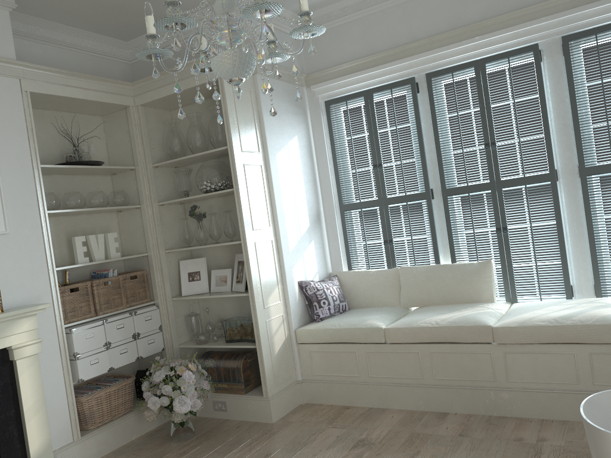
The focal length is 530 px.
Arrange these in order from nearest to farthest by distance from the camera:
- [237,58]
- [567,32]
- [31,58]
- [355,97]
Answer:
[237,58] < [567,32] < [31,58] < [355,97]

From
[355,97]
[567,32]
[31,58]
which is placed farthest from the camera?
[355,97]

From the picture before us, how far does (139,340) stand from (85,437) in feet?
2.56

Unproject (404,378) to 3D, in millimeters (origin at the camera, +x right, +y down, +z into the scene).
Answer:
(728, 1099, 3876)

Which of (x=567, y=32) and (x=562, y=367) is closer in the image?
(x=562, y=367)

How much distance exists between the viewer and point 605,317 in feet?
10.6

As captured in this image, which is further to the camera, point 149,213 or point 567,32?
point 149,213

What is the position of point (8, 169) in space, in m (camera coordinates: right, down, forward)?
(-1.95, -0.39, 3.47)

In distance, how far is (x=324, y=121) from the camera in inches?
194

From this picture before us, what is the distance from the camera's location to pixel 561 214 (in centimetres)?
393

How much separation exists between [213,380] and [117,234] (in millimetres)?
1512

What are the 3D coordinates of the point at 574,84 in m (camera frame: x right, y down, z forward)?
(1.94, -1.04, 3.81)

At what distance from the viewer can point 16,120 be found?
3.55 m

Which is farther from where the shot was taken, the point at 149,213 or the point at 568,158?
the point at 149,213

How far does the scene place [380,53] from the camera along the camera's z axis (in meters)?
4.52

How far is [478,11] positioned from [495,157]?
3.78ft

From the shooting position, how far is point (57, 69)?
3808mm

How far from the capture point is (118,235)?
4.62 meters

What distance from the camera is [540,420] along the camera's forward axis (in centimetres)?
340

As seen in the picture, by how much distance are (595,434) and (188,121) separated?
391 cm

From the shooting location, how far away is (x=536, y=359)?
11.2ft

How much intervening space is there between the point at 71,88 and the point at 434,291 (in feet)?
10.6

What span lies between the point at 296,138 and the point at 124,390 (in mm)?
2505
